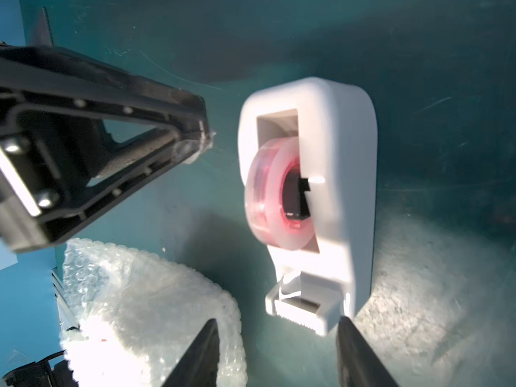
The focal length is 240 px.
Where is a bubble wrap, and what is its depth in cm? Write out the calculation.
Position in the image: (142, 303)
Edges: (62, 333), (240, 333)
Apparent size = 240 - 62 = 178 px
Physical size ~ 15.3 cm
Depth = focal length * physical size / apparent size = 240 * 15.3 / 178 = 20.6 cm
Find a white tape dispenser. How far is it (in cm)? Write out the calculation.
Position in the image: (307, 129)
Edges: (307, 78), (307, 326)
Apparent size = 326 - 78 = 248 px
Physical size ~ 10.8 cm
Depth = focal length * physical size / apparent size = 240 * 10.8 / 248 = 10.5 cm
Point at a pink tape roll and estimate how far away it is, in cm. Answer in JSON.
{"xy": [280, 232], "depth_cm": 10.8}
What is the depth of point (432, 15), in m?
0.111
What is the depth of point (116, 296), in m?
0.194
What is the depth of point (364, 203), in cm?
12.5
